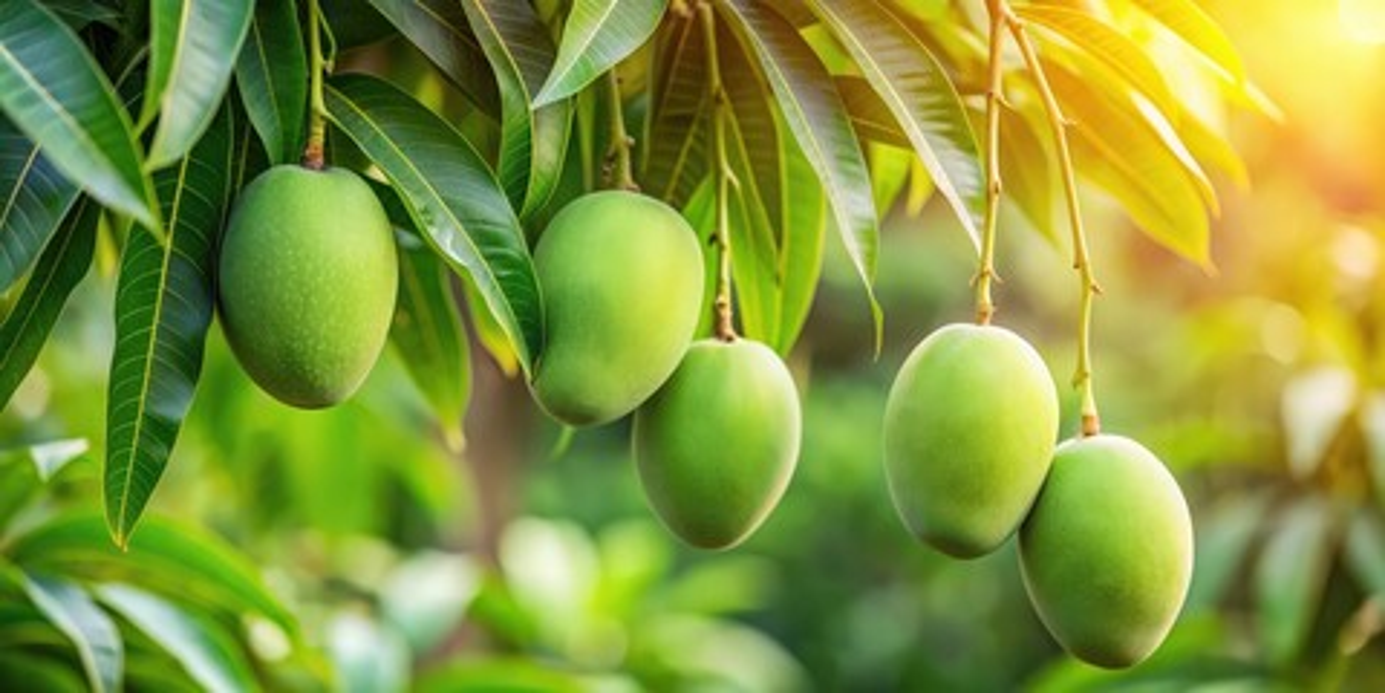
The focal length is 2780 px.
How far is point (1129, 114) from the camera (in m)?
1.38
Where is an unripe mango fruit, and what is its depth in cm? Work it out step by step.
Pixel: (307, 284)
Endpoints: (307, 168), (307, 408)
Size in pixels = 408 − 168 = 240 px
Physical size ≈ 10.2 cm
Distance = focal length × physical size ÷ size in pixels = 2780 × 10.2 ÷ 240 = 118.1 cm
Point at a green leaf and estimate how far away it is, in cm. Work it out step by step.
Pixel: (163, 324)
Endpoints: (116, 538), (226, 111)
Size in pixels = √((226 − 116)² + (538 − 111)²) = 441 px
Physical size ≈ 19.2 cm
Distance = focal length × physical size ÷ size in pixels = 2780 × 19.2 ÷ 441 = 121.0 cm
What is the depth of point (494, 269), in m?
1.19
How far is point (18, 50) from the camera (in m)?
1.05
